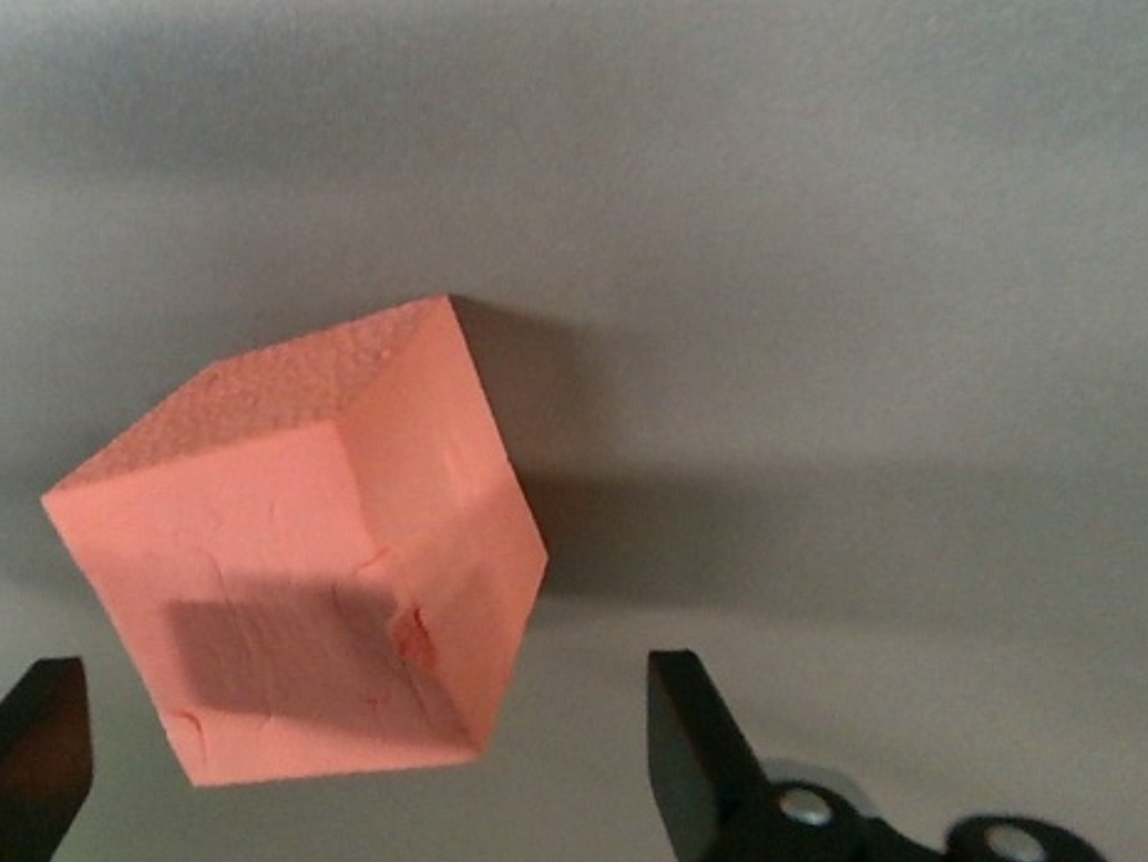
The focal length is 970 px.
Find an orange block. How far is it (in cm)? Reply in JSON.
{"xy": [309, 550], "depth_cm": 14.2}
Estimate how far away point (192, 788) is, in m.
0.285
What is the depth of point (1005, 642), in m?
0.196
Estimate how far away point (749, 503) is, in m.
0.202
